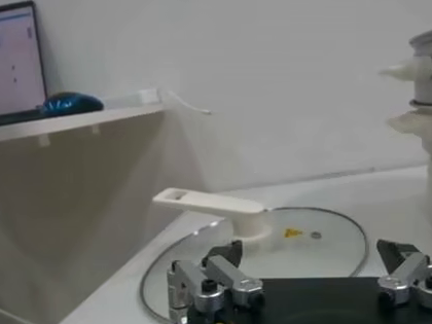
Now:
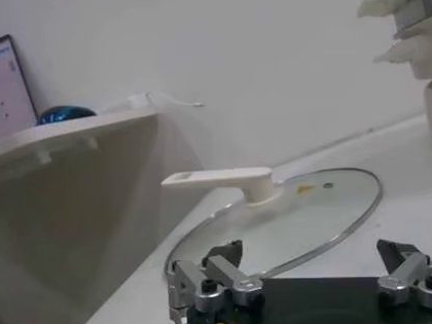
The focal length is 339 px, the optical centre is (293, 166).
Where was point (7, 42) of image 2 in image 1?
[29, 8]
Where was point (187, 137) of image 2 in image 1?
[190, 139]
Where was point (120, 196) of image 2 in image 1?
[113, 183]
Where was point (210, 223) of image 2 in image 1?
[192, 240]
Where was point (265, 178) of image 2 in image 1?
[256, 215]
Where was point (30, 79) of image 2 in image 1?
[45, 50]
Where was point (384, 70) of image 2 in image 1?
[396, 115]
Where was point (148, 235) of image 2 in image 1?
[133, 225]
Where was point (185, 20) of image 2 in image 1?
[210, 25]
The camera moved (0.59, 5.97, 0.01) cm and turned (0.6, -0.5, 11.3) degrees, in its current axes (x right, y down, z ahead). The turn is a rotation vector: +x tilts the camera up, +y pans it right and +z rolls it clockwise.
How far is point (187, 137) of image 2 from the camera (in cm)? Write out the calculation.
Match in image 1: (190, 139)
Lens distortion: small
With the camera's turn undone = (190, 139) rotated by (-0.6, 0.5, -11.3) degrees = (190, 163)
Shift in y = 163 − 137 = 26 px
Pixels from centre = 163 − 166 = -3 px
Depth = (focal length × move down − pixels from centre × move ahead) / shift = (339 × 5.97 − (-3) × 0.01) / 26 = (2023.83 − (-0.03)) / 26 = 2023.86 / 26 = 77.8 cm
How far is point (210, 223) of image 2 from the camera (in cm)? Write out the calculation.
Match in image 1: (192, 240)
Lens distortion: small
With the camera's turn undone = (192, 240) rotated by (-0.6, 0.5, -11.3) degrees = (212, 262)
Shift in y = 262 − 223 = 39 px
Pixels from centre = 262 − 166 = 96 px
Depth = (focal length × move down − pixels from centre × move ahead) / shift = (339 × 5.97 − 96 × 0.01) / 39 = (2023.83 − 0.96) / 39 = 2022.87 / 39 = 51.9 cm
